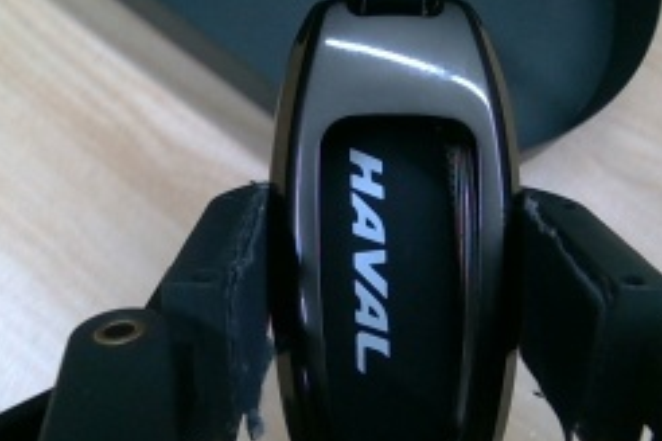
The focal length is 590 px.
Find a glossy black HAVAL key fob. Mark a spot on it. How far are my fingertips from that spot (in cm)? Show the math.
Where the fingertips would meet: pixel (389, 246), depth ≈ 11.2 cm
Glossy black HAVAL key fob: pixel (394, 178), depth ≈ 8.5 cm
Ahead = object depth - fingertip depth = 8.5 - 11.2 = -2.7 cm
Right of the fingertips ≈ -0.1 cm
Down from the fingertips ≈ -1.1 cm
Distance = √(ahead² + right² + down²) = √((-2.7)² + (-0.1)² + (-1.1)²) = 2.9 cm
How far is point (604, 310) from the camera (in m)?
0.07
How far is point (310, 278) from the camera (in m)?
0.09
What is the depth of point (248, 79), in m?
0.20
